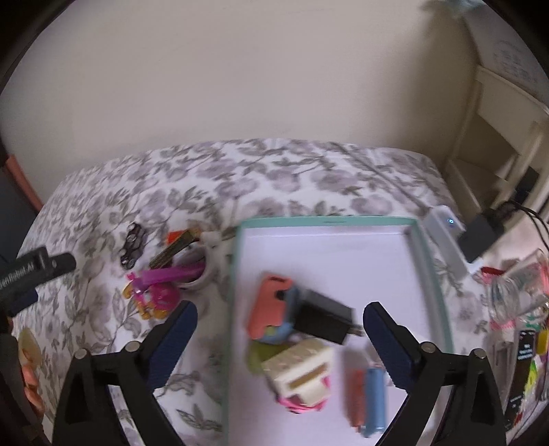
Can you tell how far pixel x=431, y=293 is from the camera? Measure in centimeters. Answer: 20 centimeters
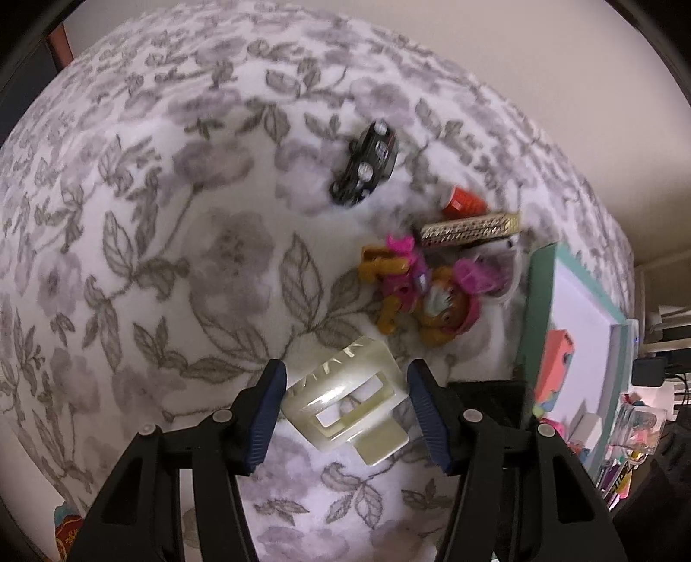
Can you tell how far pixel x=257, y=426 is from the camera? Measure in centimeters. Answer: 8 centimeters
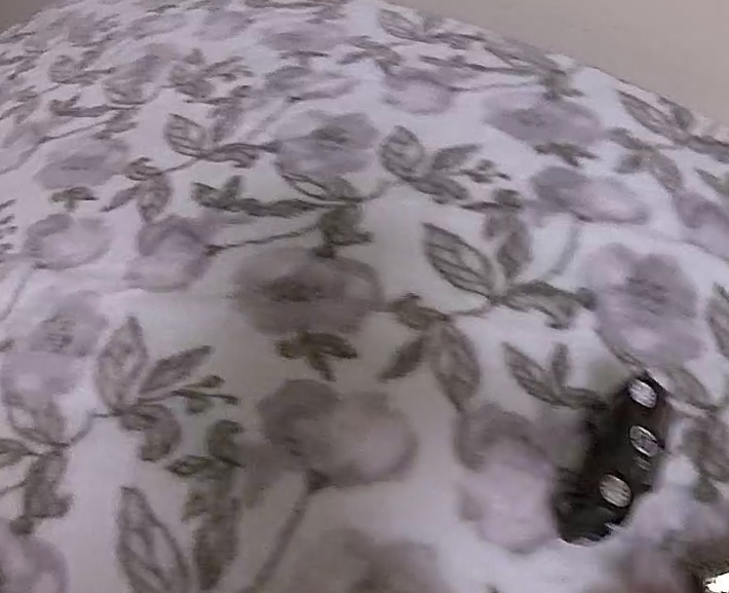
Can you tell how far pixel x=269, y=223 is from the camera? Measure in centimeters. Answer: 33 centimeters
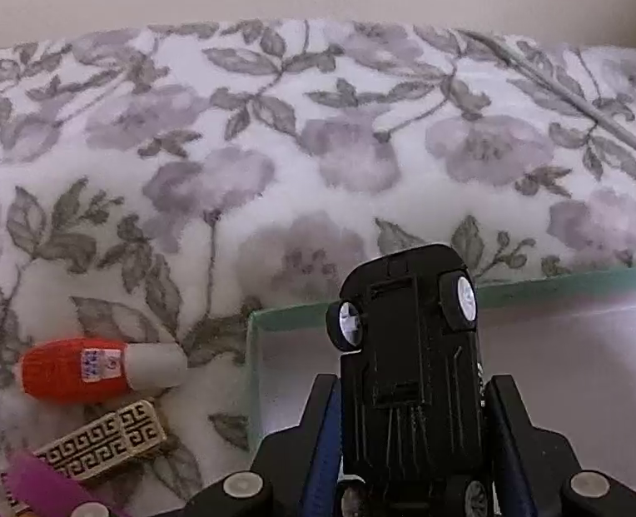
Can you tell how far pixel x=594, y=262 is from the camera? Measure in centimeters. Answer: 23 centimeters
